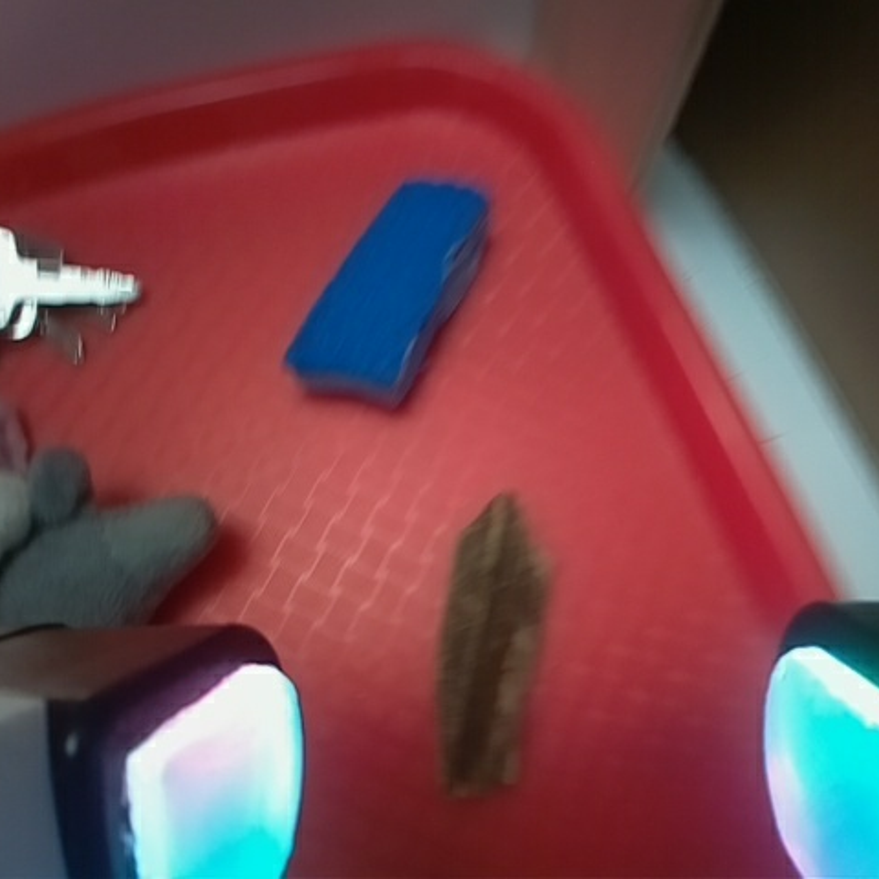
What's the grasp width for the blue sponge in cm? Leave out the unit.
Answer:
3.1
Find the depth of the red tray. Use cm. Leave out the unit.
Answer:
17.6
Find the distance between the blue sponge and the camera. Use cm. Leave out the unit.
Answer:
16.2
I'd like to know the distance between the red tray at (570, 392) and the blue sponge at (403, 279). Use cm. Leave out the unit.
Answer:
5.6
